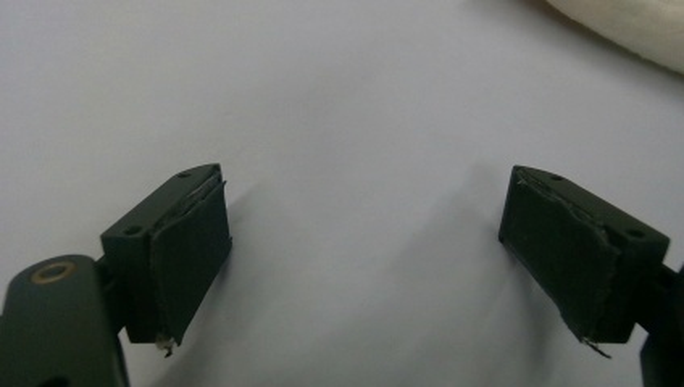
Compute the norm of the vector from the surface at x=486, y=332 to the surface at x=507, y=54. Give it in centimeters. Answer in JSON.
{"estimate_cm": 10.3}
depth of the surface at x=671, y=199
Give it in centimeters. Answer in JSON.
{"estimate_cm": 10.8}
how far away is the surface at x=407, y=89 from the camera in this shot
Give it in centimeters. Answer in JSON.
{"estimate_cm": 12.5}
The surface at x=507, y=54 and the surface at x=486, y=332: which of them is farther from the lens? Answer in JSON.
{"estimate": "surface at x=507, y=54"}
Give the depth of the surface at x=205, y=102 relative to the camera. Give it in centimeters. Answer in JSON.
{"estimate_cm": 12.3}
